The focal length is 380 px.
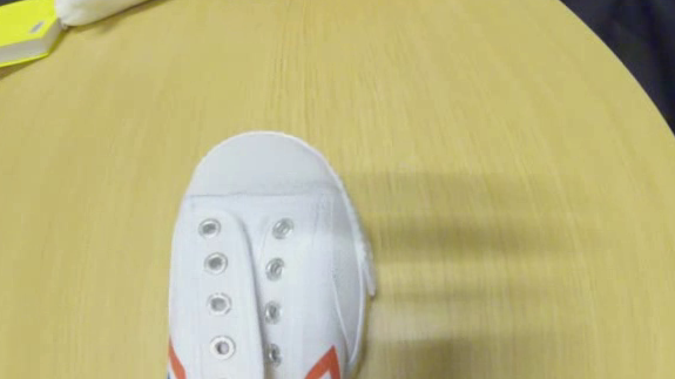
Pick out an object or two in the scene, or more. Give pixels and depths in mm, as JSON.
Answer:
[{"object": "white canvas shoe", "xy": [263, 286], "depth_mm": 140}]

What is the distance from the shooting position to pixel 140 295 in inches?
6.43

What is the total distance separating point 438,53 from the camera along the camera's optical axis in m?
0.246

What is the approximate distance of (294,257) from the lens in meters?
0.146

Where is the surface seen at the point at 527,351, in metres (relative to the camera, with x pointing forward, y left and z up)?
(0.135, -0.085, -0.076)

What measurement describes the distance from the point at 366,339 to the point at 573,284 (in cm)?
10.4

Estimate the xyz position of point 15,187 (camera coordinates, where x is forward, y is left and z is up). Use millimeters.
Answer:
(223, 257, 17)

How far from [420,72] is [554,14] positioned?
0.203m

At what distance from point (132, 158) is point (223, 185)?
3.81 inches

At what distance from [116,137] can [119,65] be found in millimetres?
122

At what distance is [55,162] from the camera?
22.9cm

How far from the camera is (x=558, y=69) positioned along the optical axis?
0.766 ft

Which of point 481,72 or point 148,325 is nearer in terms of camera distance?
point 148,325

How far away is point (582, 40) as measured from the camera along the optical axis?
0.849 feet

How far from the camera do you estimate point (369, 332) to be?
14.8 cm

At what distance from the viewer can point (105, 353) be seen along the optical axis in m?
0.145

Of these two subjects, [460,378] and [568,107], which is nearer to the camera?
[460,378]

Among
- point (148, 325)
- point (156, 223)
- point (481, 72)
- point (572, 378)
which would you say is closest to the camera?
point (572, 378)
